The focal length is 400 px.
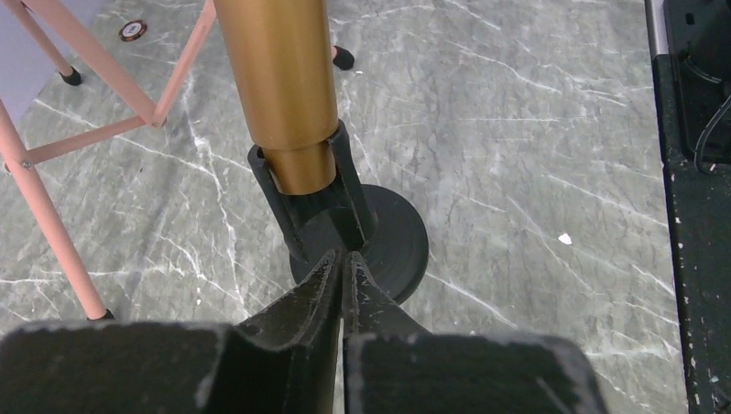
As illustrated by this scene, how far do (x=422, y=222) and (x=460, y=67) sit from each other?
0.183 metres

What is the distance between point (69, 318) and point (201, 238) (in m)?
0.137

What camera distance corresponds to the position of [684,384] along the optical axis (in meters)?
0.253

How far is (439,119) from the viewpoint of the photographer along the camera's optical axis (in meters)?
0.382

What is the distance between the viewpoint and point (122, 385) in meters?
0.030

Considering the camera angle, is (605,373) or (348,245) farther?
(605,373)

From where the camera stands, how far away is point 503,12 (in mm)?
436

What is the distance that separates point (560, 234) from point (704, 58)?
0.645 feet

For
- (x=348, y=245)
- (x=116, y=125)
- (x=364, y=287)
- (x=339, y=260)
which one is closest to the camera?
(x=364, y=287)

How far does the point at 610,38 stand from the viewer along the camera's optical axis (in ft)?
1.293

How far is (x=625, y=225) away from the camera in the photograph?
30.7 cm

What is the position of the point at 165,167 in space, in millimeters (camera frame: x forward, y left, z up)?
(412, 211, 42)

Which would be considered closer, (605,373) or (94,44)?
(605,373)

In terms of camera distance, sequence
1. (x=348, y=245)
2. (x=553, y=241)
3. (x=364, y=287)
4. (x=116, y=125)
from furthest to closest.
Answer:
(x=116, y=125) → (x=553, y=241) → (x=348, y=245) → (x=364, y=287)

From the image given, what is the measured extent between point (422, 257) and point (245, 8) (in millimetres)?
236

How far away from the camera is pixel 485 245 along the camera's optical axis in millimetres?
318

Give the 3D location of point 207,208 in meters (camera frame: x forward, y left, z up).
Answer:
(0.379, 0.153, -0.002)

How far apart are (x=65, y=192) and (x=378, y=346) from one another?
506 millimetres

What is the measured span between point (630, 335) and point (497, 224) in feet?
0.386

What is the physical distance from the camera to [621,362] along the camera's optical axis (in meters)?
0.264

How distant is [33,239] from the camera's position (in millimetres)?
397

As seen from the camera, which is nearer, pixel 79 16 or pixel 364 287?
pixel 364 287

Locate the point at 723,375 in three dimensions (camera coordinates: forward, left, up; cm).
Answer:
(25.1, -22.8, -10.8)
